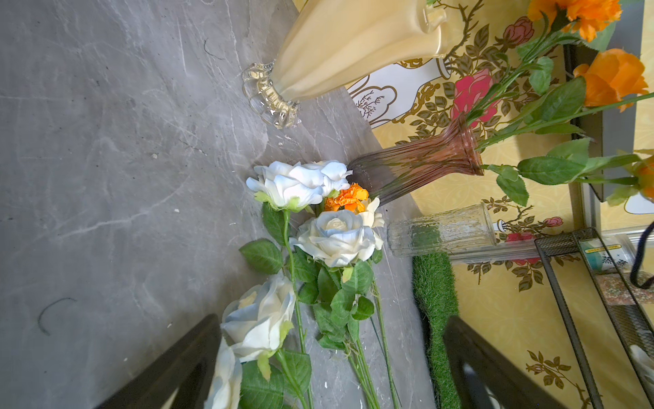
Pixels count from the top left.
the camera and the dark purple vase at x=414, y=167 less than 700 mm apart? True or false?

True

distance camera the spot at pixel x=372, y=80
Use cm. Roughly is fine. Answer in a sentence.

The spot at pixel x=372, y=80 has a depth from the camera of 56 cm.

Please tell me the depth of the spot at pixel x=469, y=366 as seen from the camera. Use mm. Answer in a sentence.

The spot at pixel x=469, y=366 appears at a camera distance of 78 mm.

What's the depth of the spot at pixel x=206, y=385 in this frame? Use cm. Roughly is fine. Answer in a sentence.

In this image, the depth of the spot at pixel x=206, y=385 is roughly 9 cm.

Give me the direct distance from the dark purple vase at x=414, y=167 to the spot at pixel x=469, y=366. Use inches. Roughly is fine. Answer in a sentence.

As the crow flies, the dark purple vase at x=414, y=167 to the spot at pixel x=469, y=366 is 13 in.

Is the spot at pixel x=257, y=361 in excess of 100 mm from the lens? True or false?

True

